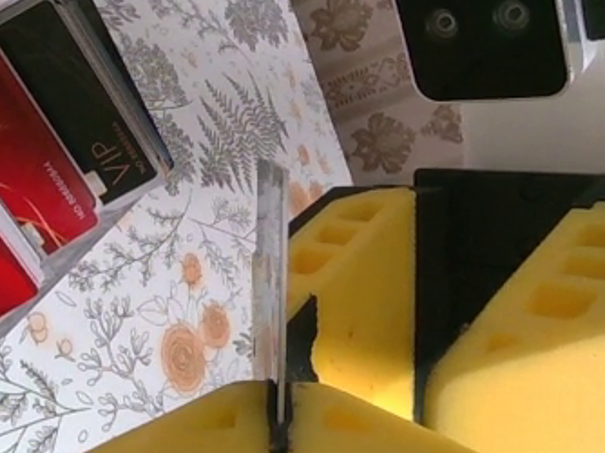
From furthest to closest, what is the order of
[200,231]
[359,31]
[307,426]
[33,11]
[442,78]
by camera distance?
[359,31] > [200,231] > [33,11] > [442,78] > [307,426]

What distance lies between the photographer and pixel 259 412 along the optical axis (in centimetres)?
8.3

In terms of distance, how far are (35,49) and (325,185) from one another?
0.412m

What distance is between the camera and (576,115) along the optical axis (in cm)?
17.4

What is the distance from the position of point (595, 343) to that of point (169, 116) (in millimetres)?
385

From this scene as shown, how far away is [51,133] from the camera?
0.896 feet

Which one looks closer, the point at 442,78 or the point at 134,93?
the point at 442,78

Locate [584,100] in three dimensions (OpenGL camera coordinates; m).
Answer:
(0.068, 0.031, -0.172)

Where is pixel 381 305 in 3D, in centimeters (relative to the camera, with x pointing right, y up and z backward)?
(1.8, -1.7, -16.3)

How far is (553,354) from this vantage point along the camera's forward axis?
110 mm

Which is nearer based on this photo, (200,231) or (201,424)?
(201,424)

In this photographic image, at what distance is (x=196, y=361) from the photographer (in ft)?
1.387

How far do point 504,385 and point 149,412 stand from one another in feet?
0.977

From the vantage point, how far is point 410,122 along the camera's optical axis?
0.751 m

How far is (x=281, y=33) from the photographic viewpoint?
2.161 ft

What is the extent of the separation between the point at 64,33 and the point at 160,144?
0.209 ft

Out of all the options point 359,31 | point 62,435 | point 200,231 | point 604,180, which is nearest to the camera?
point 604,180

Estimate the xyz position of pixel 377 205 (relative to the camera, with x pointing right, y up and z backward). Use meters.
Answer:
(0.018, 0.005, -0.172)

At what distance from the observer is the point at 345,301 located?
15.1cm

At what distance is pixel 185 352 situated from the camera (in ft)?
1.366

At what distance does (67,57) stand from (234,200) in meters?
0.244

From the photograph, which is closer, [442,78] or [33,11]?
[442,78]

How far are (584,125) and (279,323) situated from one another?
0.123m
